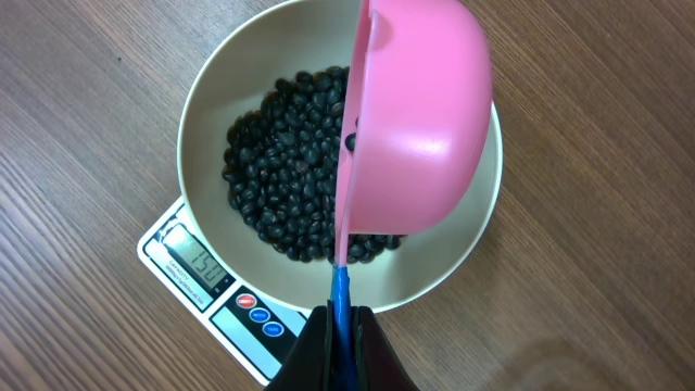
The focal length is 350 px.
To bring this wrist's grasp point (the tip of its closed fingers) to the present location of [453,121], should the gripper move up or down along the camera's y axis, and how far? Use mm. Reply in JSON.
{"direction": "up", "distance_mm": 51}

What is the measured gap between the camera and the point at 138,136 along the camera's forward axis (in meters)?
0.280

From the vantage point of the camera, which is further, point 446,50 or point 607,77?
point 607,77

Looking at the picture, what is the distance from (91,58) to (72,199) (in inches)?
4.52

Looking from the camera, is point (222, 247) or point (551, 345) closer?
point (222, 247)

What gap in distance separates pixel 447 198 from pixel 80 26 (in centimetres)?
33.8

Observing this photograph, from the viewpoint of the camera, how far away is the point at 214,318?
0.854 ft

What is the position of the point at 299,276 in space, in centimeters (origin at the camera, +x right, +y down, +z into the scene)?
(-2.7, 4.9, 21.3)

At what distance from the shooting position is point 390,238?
0.752ft

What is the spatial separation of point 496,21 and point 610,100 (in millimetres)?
115

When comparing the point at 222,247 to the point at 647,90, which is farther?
the point at 647,90

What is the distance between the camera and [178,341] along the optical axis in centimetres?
27.6

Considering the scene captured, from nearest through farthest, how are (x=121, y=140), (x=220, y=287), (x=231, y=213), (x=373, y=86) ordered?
(x=373, y=86) → (x=231, y=213) → (x=220, y=287) → (x=121, y=140)

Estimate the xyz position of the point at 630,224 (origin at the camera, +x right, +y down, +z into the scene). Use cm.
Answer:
(23.5, 2.4, 28.6)

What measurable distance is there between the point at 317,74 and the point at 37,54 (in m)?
0.237

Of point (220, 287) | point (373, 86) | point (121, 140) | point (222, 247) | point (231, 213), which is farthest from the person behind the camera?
point (121, 140)

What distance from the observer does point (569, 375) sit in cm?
28.2

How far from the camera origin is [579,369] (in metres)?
0.282

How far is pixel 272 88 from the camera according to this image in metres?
0.227

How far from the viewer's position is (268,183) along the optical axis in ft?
0.748

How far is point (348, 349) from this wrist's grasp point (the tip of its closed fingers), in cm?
1.6

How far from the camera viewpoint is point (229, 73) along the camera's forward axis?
0.192 metres

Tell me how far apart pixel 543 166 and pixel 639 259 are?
10.9cm

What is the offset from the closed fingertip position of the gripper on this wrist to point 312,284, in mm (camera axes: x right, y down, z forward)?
(-19, 18, 114)

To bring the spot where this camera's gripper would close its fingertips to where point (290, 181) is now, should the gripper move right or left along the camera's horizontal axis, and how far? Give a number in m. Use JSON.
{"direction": "left", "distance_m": 0.034}

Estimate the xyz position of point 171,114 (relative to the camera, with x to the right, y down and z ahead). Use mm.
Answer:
(-139, -64, 281)

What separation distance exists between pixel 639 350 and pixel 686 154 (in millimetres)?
165
